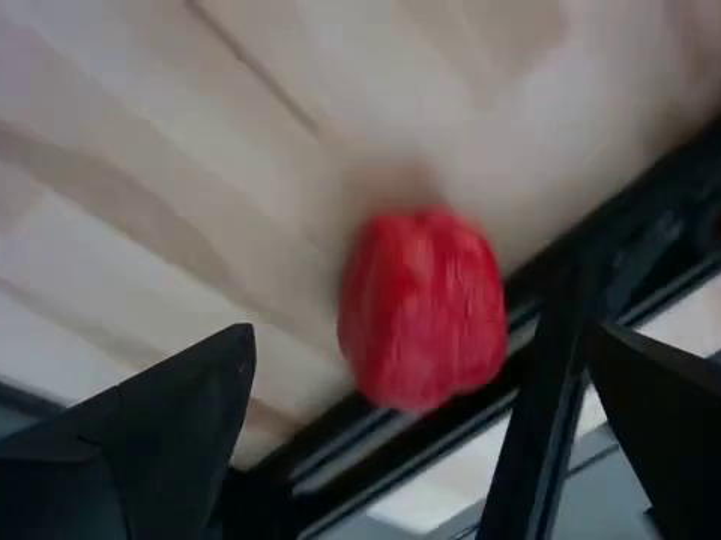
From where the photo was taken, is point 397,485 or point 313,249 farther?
point 397,485

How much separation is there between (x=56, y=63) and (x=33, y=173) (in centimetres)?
4.2

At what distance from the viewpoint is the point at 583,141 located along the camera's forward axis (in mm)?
209

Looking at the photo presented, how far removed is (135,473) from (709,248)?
25.5 cm

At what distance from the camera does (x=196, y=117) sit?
0.178 metres

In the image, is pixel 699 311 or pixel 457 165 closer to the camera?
pixel 457 165

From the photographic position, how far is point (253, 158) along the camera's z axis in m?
0.191

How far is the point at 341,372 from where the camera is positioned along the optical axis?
27.1cm

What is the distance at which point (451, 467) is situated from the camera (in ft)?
1.088

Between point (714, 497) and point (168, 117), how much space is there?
0.184m

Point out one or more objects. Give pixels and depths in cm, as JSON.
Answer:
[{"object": "pepper", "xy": [421, 306], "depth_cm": 18.7}]

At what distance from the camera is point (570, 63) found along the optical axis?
18.7 cm

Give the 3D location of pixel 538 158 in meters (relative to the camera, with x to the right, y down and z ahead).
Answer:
(0.078, -0.049, 0.210)

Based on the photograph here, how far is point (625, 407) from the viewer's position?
9.1cm

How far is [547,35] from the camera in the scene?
0.587ft

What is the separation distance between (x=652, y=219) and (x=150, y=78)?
218 mm

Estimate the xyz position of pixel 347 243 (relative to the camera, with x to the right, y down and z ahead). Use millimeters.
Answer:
(-5, -12, 221)
